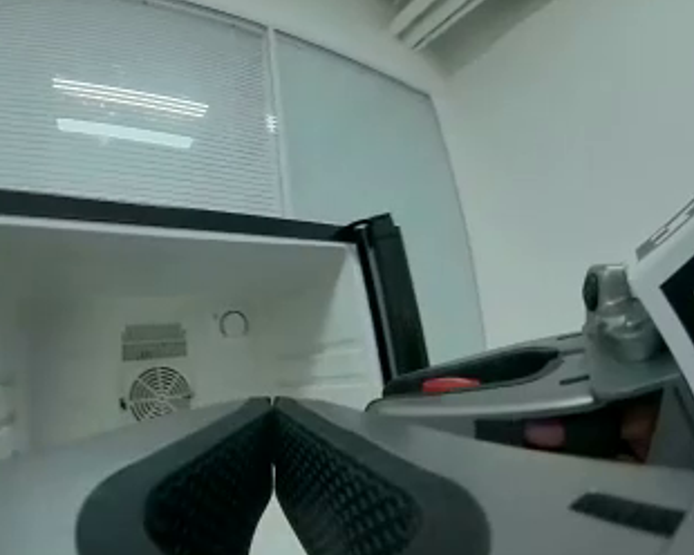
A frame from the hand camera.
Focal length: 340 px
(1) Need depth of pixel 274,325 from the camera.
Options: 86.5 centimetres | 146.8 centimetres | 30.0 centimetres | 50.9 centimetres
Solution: 50.9 centimetres
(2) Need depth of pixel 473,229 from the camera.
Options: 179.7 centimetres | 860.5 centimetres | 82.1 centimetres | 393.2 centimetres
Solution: 179.7 centimetres
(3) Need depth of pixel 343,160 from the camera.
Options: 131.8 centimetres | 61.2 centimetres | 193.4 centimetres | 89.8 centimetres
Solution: 131.8 centimetres
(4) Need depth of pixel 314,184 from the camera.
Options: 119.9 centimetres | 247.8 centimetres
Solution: 119.9 centimetres
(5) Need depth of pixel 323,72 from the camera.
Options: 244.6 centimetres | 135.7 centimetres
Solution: 135.7 centimetres
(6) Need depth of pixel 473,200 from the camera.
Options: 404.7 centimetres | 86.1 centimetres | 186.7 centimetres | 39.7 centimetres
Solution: 186.7 centimetres
